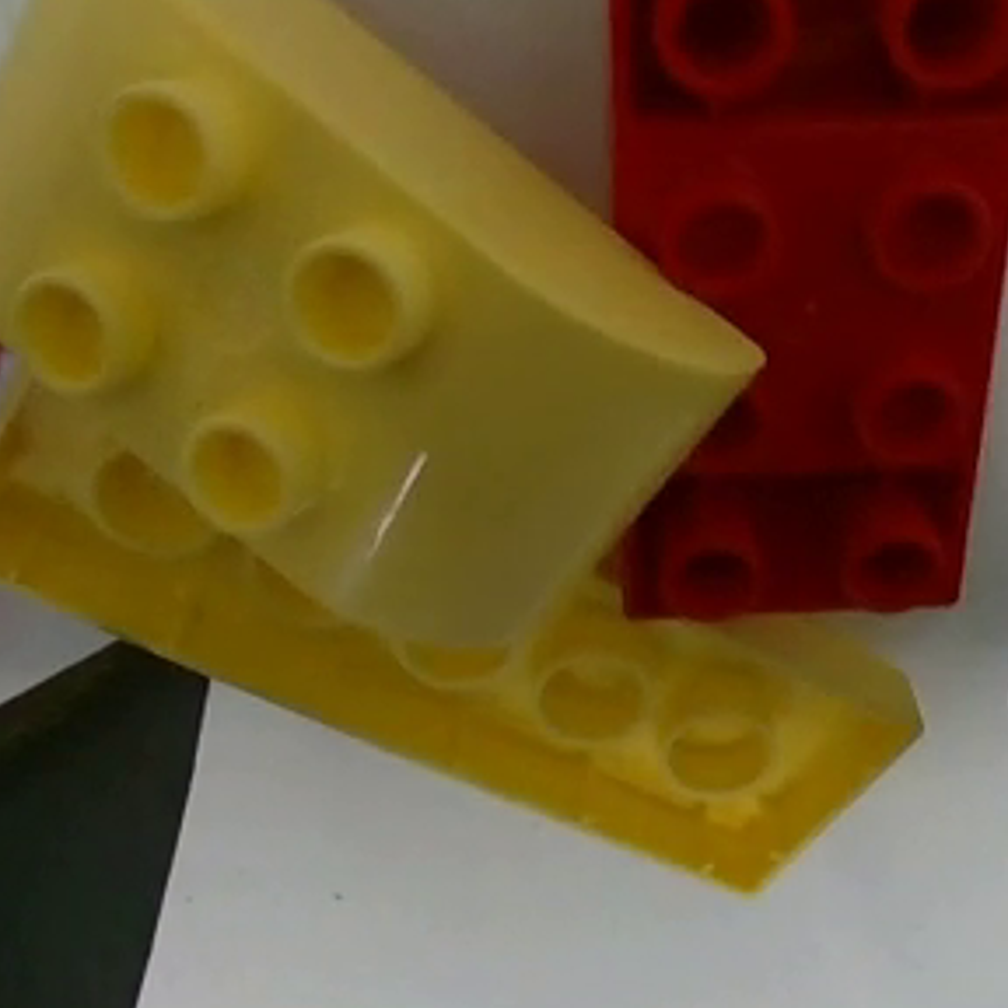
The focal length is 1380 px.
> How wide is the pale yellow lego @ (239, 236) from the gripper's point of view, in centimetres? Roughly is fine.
4 centimetres.
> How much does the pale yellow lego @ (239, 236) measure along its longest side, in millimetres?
58 millimetres.
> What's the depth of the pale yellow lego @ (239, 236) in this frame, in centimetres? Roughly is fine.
10 centimetres.
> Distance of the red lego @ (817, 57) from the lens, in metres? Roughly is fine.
0.10 metres.
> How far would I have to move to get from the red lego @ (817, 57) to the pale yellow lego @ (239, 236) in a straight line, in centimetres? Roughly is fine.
4 centimetres.
